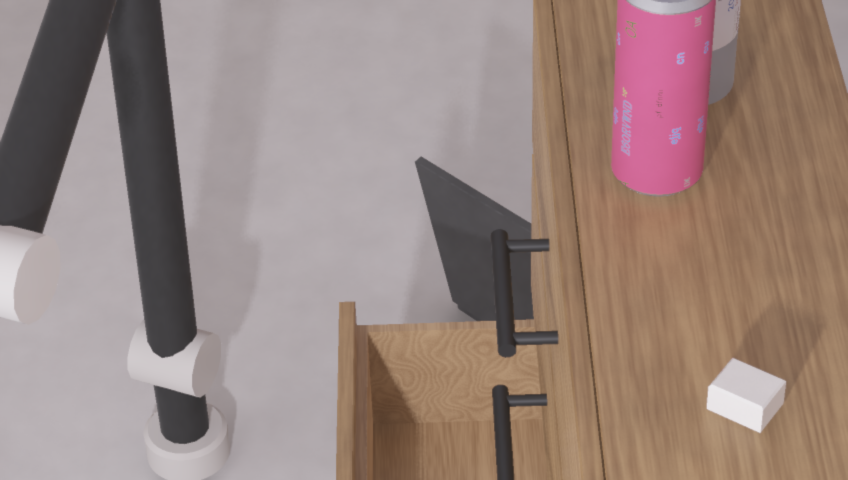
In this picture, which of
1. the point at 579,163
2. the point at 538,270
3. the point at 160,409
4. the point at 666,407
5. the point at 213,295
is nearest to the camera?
the point at 666,407

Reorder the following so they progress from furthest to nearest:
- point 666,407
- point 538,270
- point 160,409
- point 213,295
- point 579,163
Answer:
1. point 213,295
2. point 160,409
3. point 538,270
4. point 579,163
5. point 666,407

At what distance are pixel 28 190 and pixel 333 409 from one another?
2.059 ft

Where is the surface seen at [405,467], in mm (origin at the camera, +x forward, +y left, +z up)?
(1598, 14, -172)

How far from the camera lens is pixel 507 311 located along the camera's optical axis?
1.237 metres

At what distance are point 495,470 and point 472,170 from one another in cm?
55.5

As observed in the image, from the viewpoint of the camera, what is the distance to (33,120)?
1.300 metres

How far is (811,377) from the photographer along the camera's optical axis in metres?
1.097

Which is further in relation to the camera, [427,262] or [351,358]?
[427,262]

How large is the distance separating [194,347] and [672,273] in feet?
2.090

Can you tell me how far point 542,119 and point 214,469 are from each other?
59.5 centimetres

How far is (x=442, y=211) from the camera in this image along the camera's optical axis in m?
1.819

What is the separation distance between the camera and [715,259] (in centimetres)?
116.8

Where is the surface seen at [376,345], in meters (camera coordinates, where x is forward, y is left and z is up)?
(1.578, 0.035, -0.079)

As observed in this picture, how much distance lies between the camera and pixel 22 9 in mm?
2326

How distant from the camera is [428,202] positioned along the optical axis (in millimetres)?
1828

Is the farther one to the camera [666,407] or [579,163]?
[579,163]

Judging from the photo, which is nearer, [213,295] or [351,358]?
[351,358]

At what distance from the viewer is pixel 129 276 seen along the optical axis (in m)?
1.988

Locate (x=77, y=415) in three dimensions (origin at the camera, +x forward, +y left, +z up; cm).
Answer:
(185.2, 30.4, -15.4)

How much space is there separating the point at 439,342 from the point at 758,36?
38.0 cm

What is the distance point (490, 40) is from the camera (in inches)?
88.88

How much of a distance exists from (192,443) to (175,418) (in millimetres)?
32
